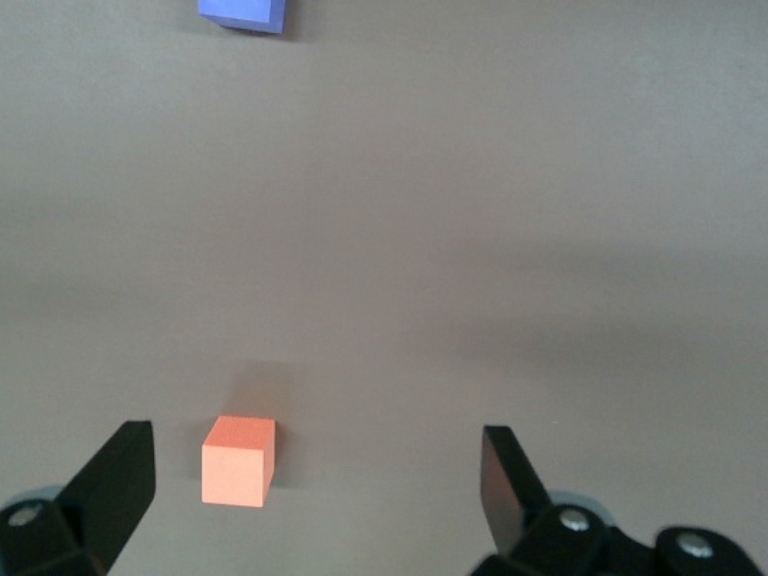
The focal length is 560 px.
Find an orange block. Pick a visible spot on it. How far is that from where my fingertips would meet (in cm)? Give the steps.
Where the fingertips would meet: pixel (322, 435), depth ~ 16.4 cm
Orange block: pixel (238, 447), depth ~ 53.9 cm
Ahead = object depth - fingertip depth = 53.9 - 16.4 = 37.5 cm
Right of the fingertips ~ -10.7 cm
Down from the fingertips ~ 14.8 cm
Distance = sqrt(ahead**2 + right**2 + down**2) = sqrt(37.5**2 + (-10.7)**2 + 14.8**2) = 41.7 cm
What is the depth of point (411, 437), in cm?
58.5
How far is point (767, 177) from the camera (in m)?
0.52
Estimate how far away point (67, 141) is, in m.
0.53
